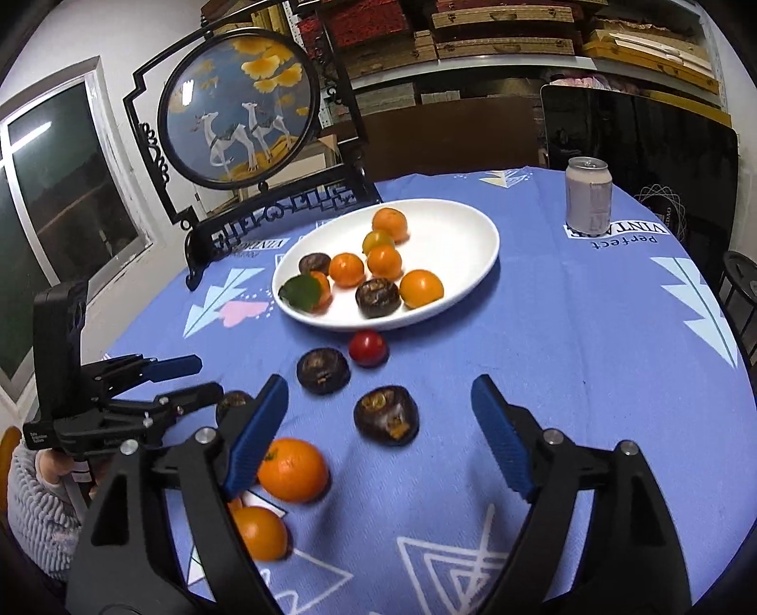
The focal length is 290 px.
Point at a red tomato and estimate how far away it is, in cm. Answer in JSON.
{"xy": [368, 348], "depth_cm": 21.9}
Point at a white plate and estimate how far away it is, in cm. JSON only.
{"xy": [473, 227], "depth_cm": 32.3}
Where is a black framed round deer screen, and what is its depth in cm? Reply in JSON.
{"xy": [237, 102], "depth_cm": 36.5}
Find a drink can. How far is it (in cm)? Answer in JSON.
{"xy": [589, 194], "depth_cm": 25.6}
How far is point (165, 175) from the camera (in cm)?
40.0
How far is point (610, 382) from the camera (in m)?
0.150
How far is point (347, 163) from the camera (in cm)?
46.9
